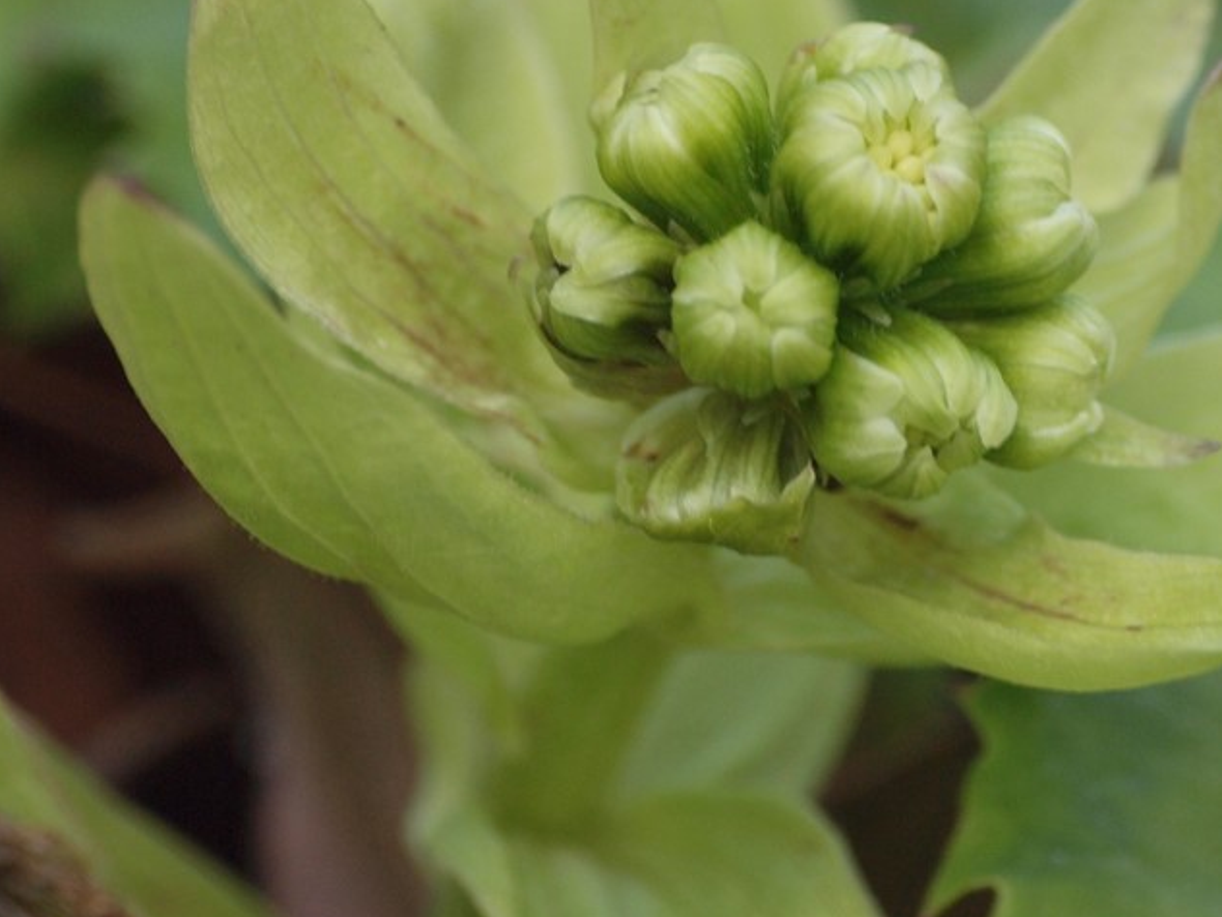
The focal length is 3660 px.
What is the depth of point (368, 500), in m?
0.16
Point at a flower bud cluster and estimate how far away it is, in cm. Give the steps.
Location: (818, 289)
Endpoints: (530, 293), (1085, 269)
Size in pixels = √((1085 − 530)² + (293 − 269)²) = 556 px
Physical size ≈ 2.5 cm
Depth = focal length × physical size / size in pixels = 3660 × 2.5 / 556 = 16.5 cm
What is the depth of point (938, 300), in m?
0.17
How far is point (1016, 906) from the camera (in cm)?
18.0
